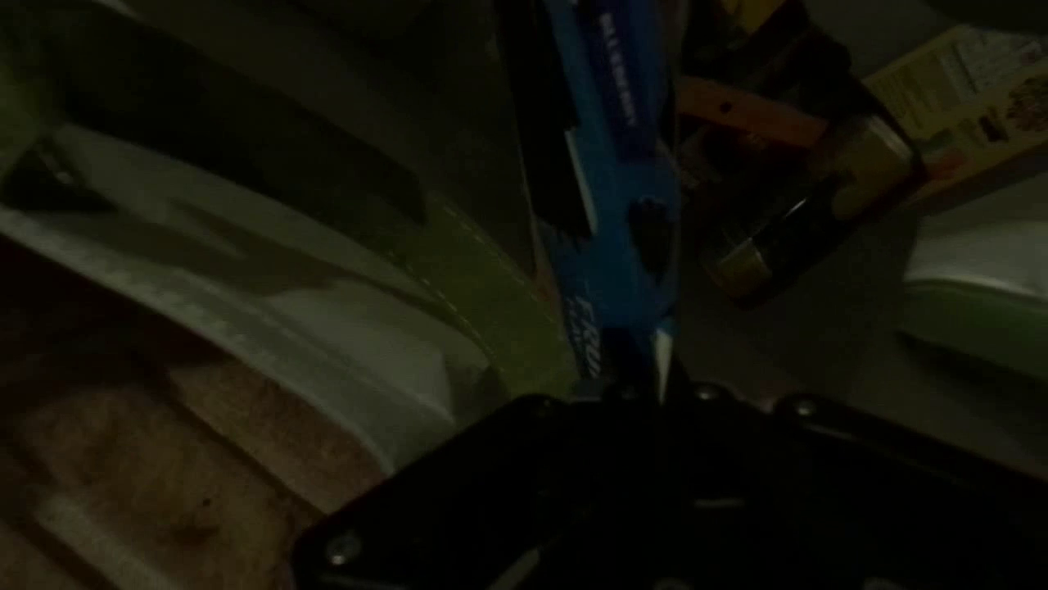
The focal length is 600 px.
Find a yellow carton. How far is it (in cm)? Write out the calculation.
Location: (965, 98)
Edges: (943, 32), (1003, 164)
Size in the image = √((1003 − 943)² + (164 − 32)²) = 145 px
Actual size ≈ 9.5 cm
Depth = focal length × actual size ÷ size in the image = 600 × 9.5 ÷ 145 = 39.3 cm
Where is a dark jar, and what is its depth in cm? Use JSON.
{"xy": [811, 214], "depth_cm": 39.4}
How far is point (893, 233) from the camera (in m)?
0.449
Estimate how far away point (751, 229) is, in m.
0.412
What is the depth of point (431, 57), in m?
0.476
